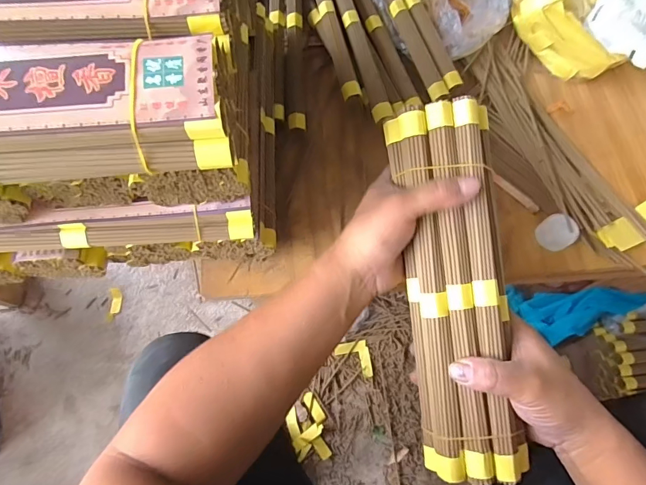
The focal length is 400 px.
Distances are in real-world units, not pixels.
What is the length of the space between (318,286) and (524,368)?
17.3 centimetres

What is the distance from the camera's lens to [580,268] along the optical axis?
45.5 centimetres

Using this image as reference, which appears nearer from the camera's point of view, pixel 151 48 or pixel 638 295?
pixel 151 48

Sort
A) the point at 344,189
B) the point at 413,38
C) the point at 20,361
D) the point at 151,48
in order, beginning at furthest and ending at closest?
1. the point at 20,361
2. the point at 413,38
3. the point at 344,189
4. the point at 151,48

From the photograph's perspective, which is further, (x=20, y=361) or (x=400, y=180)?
(x=20, y=361)

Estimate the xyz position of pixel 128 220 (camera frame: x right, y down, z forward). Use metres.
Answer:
(-0.164, -0.018, 0.336)

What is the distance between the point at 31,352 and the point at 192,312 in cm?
33.3

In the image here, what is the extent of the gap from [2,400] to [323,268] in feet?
2.648

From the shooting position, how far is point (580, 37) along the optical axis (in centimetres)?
52.0

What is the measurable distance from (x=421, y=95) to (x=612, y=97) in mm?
264

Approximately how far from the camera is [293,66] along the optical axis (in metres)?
0.529

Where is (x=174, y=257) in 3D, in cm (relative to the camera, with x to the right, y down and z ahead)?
(-15.0, 1.6, 40.5)

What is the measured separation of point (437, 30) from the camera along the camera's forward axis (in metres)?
0.550

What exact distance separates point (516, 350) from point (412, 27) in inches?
17.13

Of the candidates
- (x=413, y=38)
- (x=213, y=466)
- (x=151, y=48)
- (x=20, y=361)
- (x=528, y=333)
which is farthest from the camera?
(x=20, y=361)

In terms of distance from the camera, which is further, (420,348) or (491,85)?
(491,85)

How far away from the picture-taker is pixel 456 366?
12.73 inches

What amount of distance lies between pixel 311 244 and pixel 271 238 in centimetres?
6.5

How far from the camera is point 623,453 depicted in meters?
0.301

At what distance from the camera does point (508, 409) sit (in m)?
0.324

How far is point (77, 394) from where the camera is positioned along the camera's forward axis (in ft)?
2.605

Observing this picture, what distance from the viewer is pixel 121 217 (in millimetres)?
328

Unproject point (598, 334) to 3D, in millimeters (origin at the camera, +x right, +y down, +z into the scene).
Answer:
(516, 173, 759)
